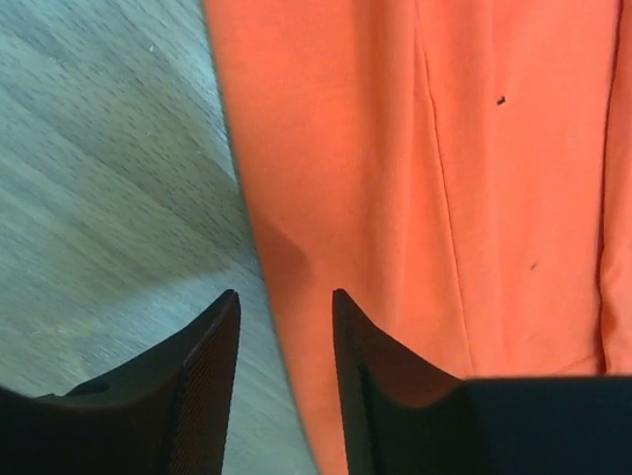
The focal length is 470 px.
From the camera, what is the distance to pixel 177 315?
0.17 m

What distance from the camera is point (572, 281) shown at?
0.23 meters

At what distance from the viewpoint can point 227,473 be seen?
200 mm

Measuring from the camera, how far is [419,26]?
0.506 ft

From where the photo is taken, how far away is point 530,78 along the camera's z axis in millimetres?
180

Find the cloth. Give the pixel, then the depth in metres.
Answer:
(451,129), 0.171 metres

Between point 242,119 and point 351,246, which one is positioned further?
point 351,246

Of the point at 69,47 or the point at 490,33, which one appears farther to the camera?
the point at 490,33

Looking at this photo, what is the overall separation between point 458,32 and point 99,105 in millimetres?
119

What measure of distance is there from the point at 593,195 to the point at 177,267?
0.19m

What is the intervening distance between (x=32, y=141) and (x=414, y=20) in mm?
121

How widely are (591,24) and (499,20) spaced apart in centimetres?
4.3

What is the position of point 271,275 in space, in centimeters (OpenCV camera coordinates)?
(-1.6, 1.4, 17.0)

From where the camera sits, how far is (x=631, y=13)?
181 millimetres

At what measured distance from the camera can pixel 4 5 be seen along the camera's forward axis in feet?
0.38

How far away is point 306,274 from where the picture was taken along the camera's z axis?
174 millimetres

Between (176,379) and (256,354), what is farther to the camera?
(256,354)

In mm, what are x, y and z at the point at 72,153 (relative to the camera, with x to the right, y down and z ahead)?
(-72, -25, 135)
